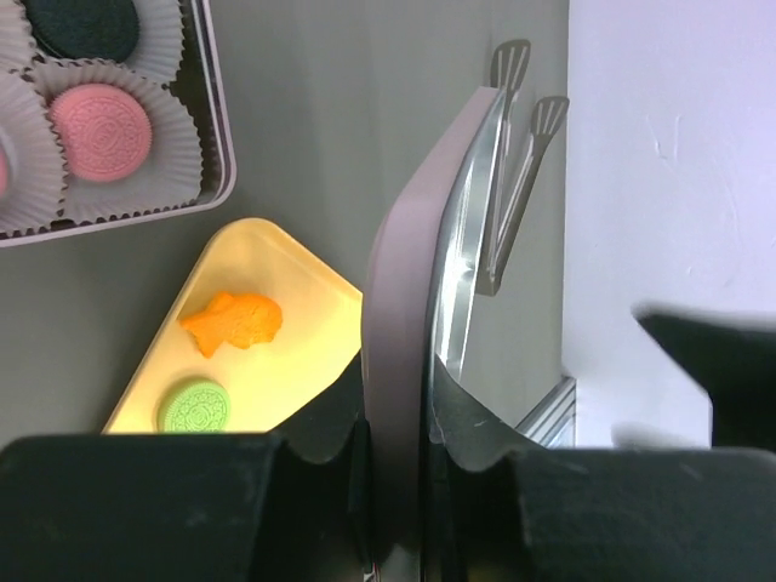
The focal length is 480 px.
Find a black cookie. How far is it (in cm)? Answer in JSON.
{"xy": [79, 24], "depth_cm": 20.4}
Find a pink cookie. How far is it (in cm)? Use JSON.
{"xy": [102, 130], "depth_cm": 21.1}
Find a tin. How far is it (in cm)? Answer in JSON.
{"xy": [212, 121], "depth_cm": 22.9}
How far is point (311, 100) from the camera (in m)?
0.328
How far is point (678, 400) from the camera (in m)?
0.745
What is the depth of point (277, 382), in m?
0.334
